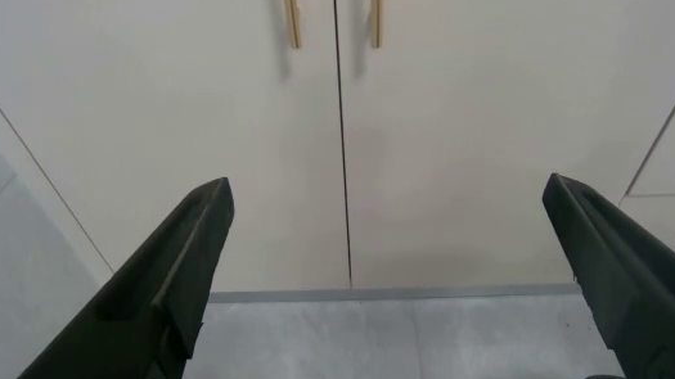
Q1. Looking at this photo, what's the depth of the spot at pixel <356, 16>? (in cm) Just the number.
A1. 40.6

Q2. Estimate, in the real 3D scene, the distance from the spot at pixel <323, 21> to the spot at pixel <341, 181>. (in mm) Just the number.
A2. 206

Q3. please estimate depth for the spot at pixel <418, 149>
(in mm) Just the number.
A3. 512

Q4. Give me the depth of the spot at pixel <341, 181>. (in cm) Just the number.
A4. 54.8

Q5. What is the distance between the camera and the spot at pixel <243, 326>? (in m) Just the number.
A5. 0.767

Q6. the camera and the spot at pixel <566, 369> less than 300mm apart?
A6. Nope

